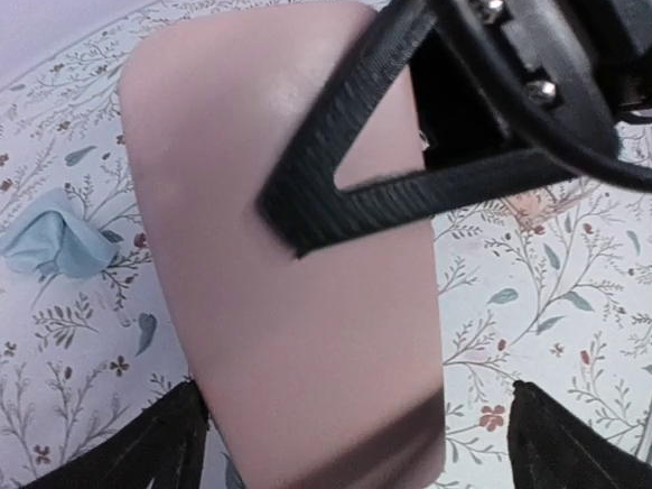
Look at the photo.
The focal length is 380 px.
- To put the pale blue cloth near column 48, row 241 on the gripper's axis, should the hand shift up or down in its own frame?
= down
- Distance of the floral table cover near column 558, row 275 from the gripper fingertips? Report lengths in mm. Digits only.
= 228
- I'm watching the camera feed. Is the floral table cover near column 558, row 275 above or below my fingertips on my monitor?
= Above.
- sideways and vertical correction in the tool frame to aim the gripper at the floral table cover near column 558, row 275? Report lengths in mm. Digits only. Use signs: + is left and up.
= (-154, -67)
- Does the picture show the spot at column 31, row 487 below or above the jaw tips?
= Below.
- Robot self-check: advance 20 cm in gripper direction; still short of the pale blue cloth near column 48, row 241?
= No.
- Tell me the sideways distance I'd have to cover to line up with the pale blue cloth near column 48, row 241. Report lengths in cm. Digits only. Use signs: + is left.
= 21.8
